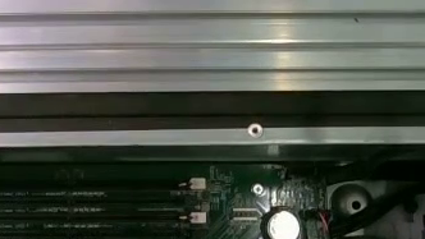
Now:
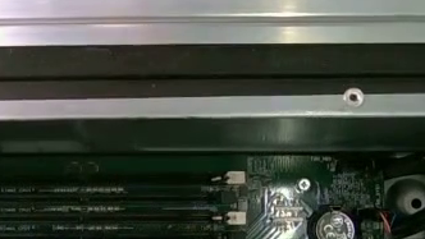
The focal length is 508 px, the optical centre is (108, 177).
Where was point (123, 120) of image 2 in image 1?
[88, 146]
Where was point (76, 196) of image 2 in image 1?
[64, 199]
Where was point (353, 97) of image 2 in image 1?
[255, 130]
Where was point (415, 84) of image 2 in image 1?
[300, 121]
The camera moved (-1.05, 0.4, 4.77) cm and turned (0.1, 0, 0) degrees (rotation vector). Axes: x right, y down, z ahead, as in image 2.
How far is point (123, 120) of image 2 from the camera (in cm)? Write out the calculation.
In image 1: (88, 146)
Lens distortion: small
Corrected for the turn = (88, 146) rotated by (-0.1, 0, 0) degrees = (88, 147)
Shift in x = 88 - 123 = -35 px
Pixels from centre = 88 - 108 = -20 px
Depth = (focal length · move right - pixels from centre · move ahead) / shift = (508 · (-1.05) - (-20) · 4.77) / (-35) = (-533.4 - (-95.4)) / (-35) = -438 / (-35) = 12.5 cm
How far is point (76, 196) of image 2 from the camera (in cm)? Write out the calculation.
In image 1: (64, 199)
Lens distortion: small
Corrected for the turn = (64, 199) rotated by (-0.1, 0, 0) degrees = (64, 200)
Shift in x = 64 - 76 = -12 px
Pixels from centre = 64 - 108 = -44 px
Depth = (focal length · move right - pixels from centre · move ahead) / shift = (508 · (-1.05) - (-44) · 4.77) / (-12) = (-533.4 - (-209.88)) / (-12) = -323.52 / (-12) = 27.0 cm
